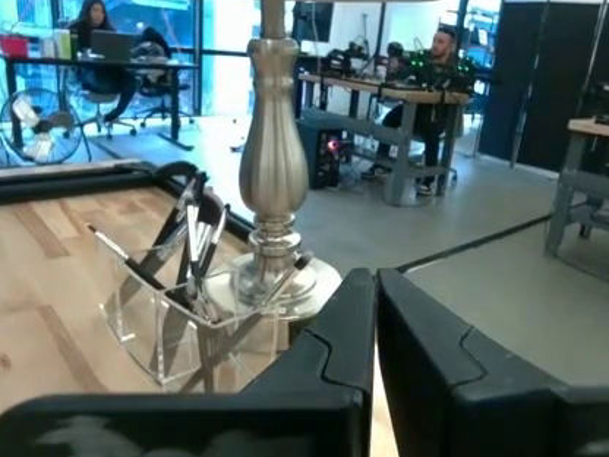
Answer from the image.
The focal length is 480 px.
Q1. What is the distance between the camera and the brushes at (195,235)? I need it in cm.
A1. 35.3 centimeters or so.

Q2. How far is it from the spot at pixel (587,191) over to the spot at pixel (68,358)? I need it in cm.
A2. About 280.4 centimeters apart.

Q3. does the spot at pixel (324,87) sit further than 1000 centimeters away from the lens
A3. no

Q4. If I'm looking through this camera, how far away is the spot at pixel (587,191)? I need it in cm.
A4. Roughly 253.9 centimeters.

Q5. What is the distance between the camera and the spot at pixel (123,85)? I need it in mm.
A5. Close to 4277 millimeters.

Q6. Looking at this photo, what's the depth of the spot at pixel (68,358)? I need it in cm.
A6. Close to 38.7 centimeters.

